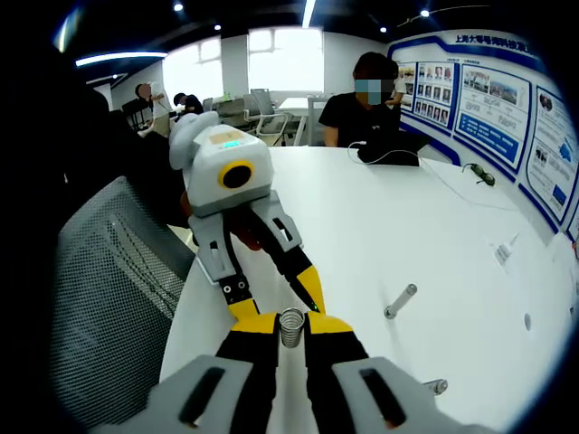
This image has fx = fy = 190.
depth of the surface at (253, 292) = 21.5 centimetres.
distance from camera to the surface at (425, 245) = 26.4 centimetres.
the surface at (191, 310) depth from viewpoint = 19.0 centimetres.
